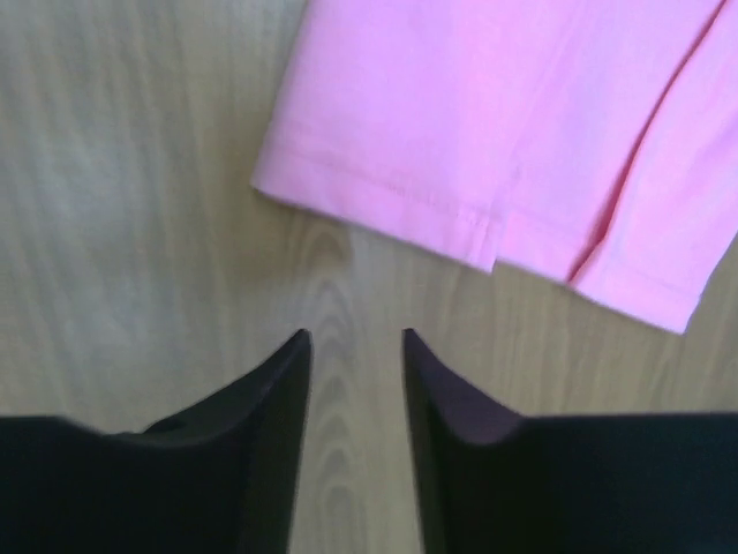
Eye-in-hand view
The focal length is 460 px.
Is the spot at (404,290) further back in the scene than the spot at (264,60)?
(1) No
(2) Yes
Answer:
2
which one closer to camera, the spot at (347,459) or the spot at (201,166)?
(1) the spot at (347,459)
(2) the spot at (201,166)
Answer:
2
Range to the spot at (245,171)?
(1) 0.092 m
(2) 0.159 m
Answer:
2
In this picture, how far from the camera is the spot at (423,423)?
(1) 0.162 m
(2) 0.089 m
(3) 0.049 m
Answer:
2
Could you check if the spot at (188,155) is closer to the camera than 0.2 m?
(1) No
(2) Yes
Answer:
2
